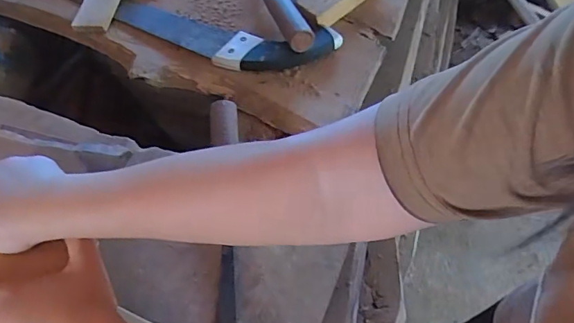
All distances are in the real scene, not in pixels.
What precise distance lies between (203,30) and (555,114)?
1.712 ft

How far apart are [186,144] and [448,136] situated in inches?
30.71

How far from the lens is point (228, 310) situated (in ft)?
1.46

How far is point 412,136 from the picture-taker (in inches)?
9.61

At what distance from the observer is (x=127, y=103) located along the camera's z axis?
3.198 feet

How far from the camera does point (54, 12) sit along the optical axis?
70.1 cm

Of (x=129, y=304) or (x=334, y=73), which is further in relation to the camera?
(x=334, y=73)

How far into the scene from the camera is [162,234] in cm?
31.5

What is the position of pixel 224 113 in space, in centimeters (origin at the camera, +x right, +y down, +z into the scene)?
(-7.1, -5.5, 51.8)

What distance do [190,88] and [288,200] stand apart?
0.38 meters

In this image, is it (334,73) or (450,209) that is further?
(334,73)

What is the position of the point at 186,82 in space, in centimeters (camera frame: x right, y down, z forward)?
(-13.8, -10.9, 61.7)

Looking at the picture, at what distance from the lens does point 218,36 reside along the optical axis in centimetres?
63.3

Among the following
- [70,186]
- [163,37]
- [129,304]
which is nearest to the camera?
[70,186]

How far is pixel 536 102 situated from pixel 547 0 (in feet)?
6.52

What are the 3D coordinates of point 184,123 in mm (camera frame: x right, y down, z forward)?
(-199, -76, 886)

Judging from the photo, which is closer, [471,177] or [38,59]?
[471,177]

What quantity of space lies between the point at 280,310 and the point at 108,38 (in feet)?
1.51

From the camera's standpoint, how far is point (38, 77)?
2.930ft

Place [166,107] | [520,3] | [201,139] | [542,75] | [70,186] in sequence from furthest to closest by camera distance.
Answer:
1. [520,3]
2. [201,139]
3. [166,107]
4. [70,186]
5. [542,75]

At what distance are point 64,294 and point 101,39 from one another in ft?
1.47

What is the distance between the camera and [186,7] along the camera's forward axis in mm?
677

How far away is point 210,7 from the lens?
677 mm
